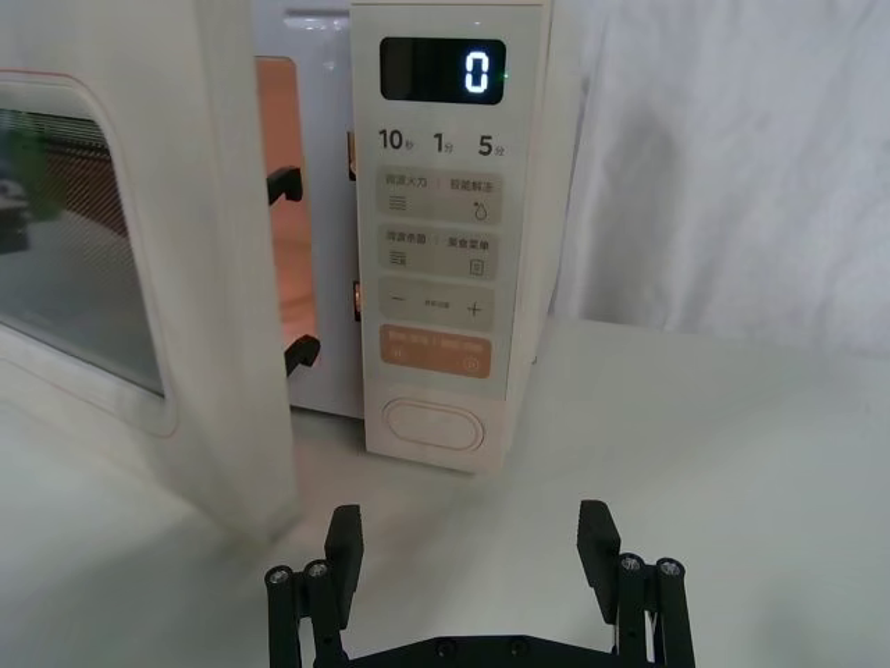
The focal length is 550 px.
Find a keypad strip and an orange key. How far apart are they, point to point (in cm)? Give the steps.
Keypad strip: at (437, 253), depth ≈ 25.7 cm
Orange key: at (433, 351), depth ≈ 28.1 cm
Offset across the image ≈ 4.6 cm
Depth offset = 28.1 - 25.7 = 2.4 cm
Distance = √(offset across the image² + depth offset²) = √(4.6² + 2.4²) = 5.2 cm
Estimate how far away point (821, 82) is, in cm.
46.8
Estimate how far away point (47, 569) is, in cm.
25.9
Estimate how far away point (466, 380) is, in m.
0.28
